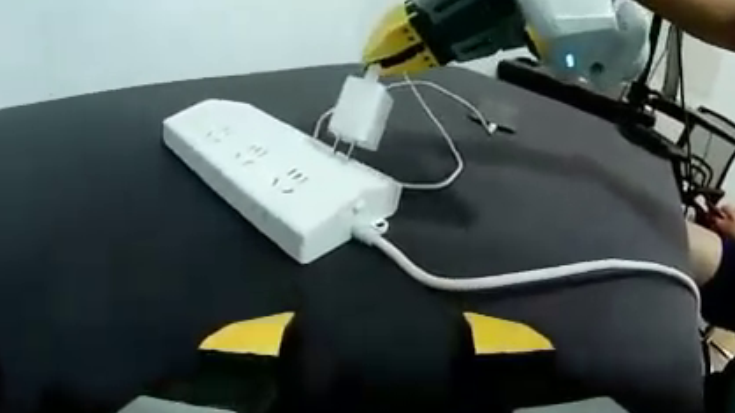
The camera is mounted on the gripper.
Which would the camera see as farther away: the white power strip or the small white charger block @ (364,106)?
That's the small white charger block.
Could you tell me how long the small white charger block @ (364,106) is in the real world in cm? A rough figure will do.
Approximately 6 cm.
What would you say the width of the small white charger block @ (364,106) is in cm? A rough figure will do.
Looks like 4 cm.
